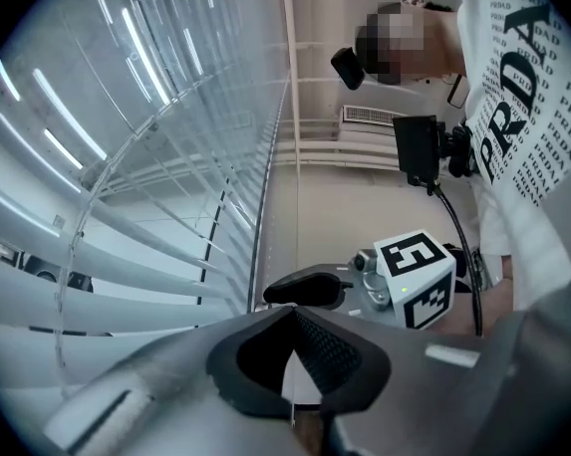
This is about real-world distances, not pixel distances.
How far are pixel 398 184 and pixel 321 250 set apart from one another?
1.60m

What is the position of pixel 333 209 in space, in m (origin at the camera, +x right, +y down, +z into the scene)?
(0.586, -0.226, 1.784)

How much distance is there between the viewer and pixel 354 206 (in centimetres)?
178.0

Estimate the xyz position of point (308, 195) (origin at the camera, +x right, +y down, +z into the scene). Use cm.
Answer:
(29.7, -42.0, 190.6)

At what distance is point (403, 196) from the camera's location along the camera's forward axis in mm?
1787

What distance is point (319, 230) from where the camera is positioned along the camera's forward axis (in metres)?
1.68

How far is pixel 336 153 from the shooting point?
1.69 m

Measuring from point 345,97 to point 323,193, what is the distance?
131.3 cm

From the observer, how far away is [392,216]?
1669 mm

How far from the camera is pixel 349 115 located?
1468mm

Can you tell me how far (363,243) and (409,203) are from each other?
100.8 centimetres

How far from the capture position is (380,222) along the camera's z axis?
5.424 feet

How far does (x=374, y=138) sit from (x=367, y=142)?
0.10m

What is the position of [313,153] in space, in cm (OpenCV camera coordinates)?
(34.4, -92.0, 172.7)

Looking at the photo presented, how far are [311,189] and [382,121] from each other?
1.27 metres

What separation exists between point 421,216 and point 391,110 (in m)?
1.51

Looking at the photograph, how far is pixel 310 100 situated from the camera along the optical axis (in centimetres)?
156.3

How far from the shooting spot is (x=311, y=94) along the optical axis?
1497 millimetres
